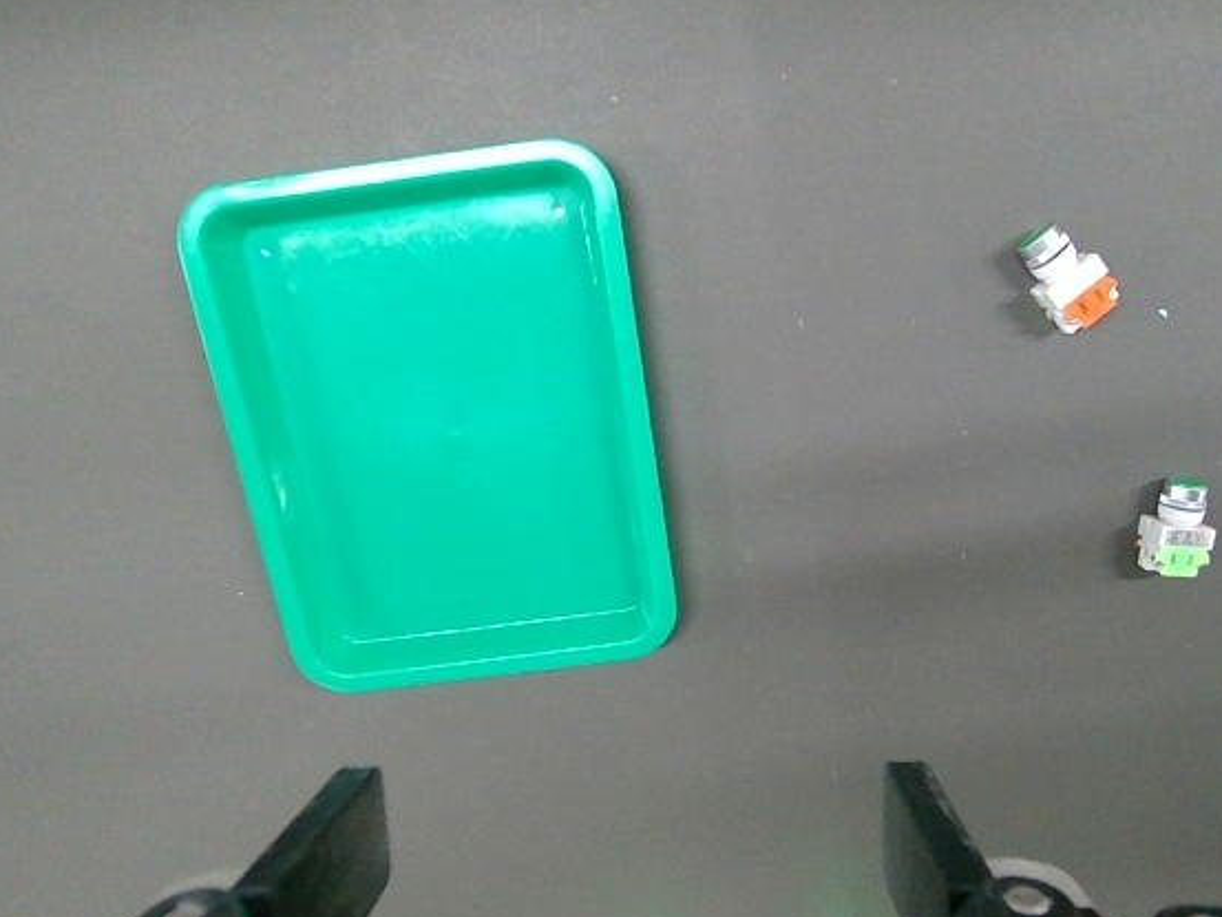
Would a ruler show the green tray at pixel (416, 323) as wider than 700 millimeters? True or false? false
At what distance from the camera does the green tray at pixel (416, 323) appear? The range from the camera to the green tray at pixel (416, 323) is 545 millimeters.
